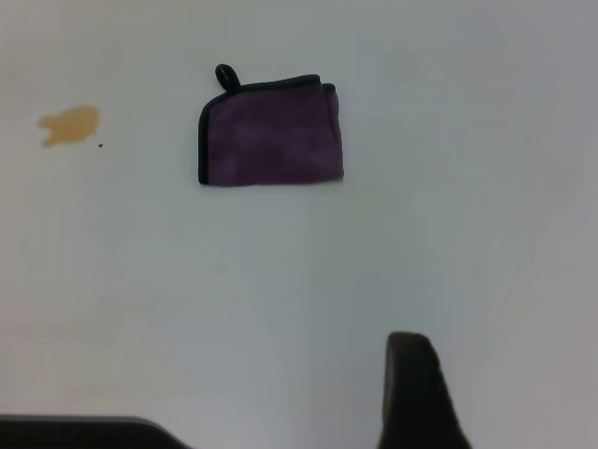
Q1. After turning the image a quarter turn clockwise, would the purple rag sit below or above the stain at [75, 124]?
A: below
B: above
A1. A: below

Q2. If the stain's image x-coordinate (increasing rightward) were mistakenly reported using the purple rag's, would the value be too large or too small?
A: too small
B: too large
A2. B: too large

